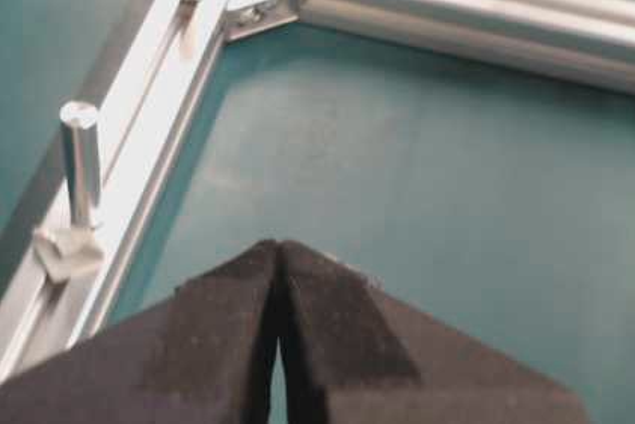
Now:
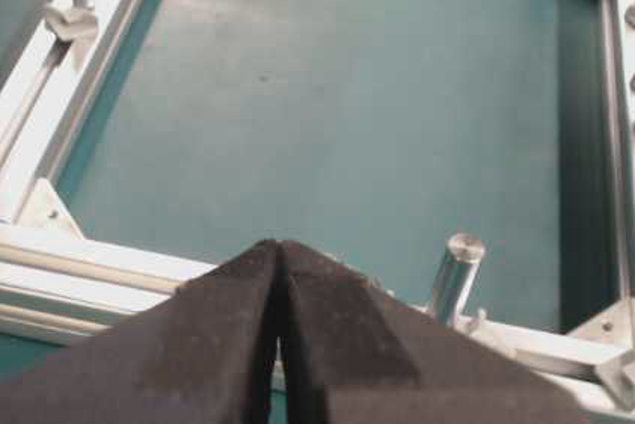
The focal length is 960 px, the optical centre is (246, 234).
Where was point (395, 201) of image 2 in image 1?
out of view
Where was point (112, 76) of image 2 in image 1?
[122, 299]
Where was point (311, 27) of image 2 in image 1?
[380, 223]
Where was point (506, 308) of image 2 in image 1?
out of view
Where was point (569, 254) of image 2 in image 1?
out of view
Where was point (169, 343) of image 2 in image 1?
on the gripper
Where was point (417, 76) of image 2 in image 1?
[514, 303]
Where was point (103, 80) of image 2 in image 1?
[110, 309]
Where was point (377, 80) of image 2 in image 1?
[463, 310]
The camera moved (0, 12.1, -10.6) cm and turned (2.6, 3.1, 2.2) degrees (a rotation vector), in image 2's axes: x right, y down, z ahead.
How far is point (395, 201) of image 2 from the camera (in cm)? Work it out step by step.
Same point in image 1: out of view, so can't triangulate
Depth by eye ≈ 42.7 cm
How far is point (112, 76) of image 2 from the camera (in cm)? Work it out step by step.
Same point in image 1: (122, 299)
Lens distortion: small
With the camera's turn undone = (122, 299) rotated by (-2.6, -3.1, -2.2) degrees = (72, 349)
Shift in y = 349 - 76 = 273 px
Pixels from centre = 349 - 234 = 115 px
Depth = (focal length * move down - pixels from centre * move ahead) / shift = (960 * 12.1 - 115 * (-10.6)) / 273 = (11616 - (-1219)) / 273 = 12835 / 273 = 47.0 cm
